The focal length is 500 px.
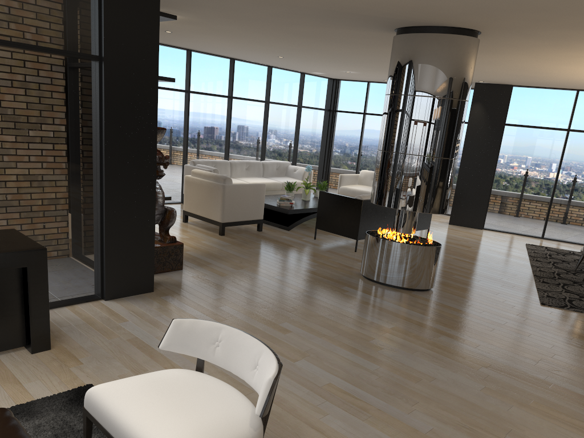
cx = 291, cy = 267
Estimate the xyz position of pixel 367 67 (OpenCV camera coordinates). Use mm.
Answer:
(1337, -3531, 8905)

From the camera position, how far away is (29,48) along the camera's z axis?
3.61 meters

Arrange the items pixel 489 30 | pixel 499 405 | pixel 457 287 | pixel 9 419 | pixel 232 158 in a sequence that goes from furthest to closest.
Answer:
pixel 232 158, pixel 457 287, pixel 489 30, pixel 499 405, pixel 9 419

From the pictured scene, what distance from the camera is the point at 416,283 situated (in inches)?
222

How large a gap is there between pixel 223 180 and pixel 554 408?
519cm

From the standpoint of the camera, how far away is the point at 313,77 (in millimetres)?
11269

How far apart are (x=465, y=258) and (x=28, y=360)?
6051 mm

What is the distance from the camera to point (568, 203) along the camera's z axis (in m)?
9.44

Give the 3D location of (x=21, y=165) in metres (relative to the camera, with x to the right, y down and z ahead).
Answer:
(-2.05, -0.77, 3.82)

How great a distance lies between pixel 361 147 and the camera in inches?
468

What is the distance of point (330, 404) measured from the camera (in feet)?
10.5

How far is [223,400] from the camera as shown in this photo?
2.32 metres

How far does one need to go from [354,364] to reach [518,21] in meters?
3.35

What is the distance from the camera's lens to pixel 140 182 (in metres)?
4.45

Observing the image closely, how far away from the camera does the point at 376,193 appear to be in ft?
18.7

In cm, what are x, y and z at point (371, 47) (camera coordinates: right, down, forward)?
(105, -290, 663)

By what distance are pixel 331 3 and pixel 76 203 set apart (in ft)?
9.25

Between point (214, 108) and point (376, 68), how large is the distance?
3.11m

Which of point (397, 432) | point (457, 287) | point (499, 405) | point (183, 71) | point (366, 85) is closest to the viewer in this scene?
point (397, 432)

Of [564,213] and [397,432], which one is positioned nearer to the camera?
[397,432]

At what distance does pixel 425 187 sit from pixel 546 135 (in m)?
5.41

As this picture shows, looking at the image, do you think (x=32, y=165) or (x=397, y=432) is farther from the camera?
(x=32, y=165)

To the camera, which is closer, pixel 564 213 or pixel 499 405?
pixel 499 405
